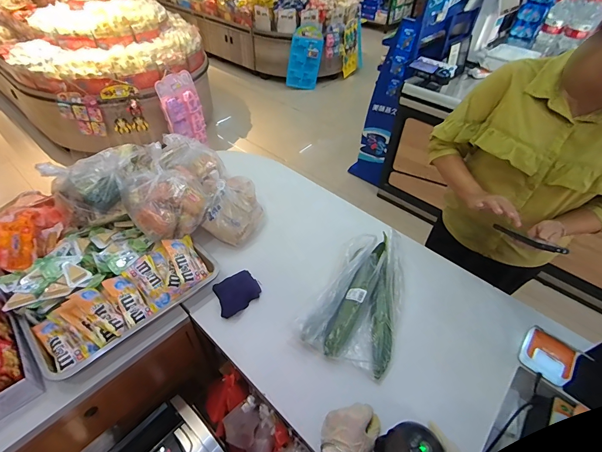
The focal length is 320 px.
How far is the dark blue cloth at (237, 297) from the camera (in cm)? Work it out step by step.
Edge pixels: (219, 303), (258, 282)
Real size ≈ 11.0 cm
Size in pixels = sqrt((258 - 219)^2 + (303 - 282)^2) = 44 px
Distance from the camera = focal length * real size / size in pixels = 320 * 11.0 / 44 = 80.0 cm
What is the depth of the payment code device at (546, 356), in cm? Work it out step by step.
Edge pixels: (521, 342), (573, 374)
Real size ≈ 13.4 cm
Size in pixels = sqrt((573 - 521)^2 + (374 - 342)^2) = 61 px
Distance from the camera = focal length * real size / size in pixels = 320 * 13.4 / 61 = 70.3 cm
